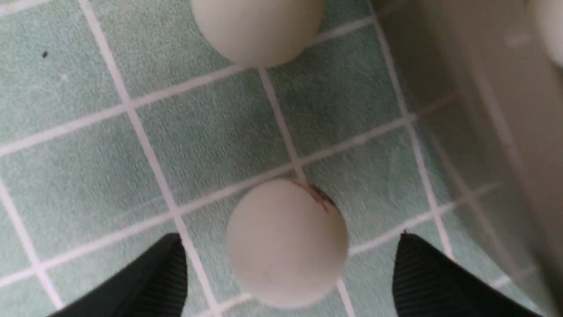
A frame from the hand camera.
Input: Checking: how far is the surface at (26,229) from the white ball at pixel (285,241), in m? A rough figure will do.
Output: Approximately 0.09 meters.
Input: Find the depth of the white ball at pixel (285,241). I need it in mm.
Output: Approximately 115 millimeters.
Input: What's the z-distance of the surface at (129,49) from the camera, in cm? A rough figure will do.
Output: Approximately 14 centimeters.
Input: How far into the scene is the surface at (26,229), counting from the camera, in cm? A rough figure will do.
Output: Approximately 13 centimeters.
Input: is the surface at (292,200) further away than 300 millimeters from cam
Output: No.
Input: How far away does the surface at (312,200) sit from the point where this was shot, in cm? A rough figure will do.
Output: Approximately 12 centimeters.
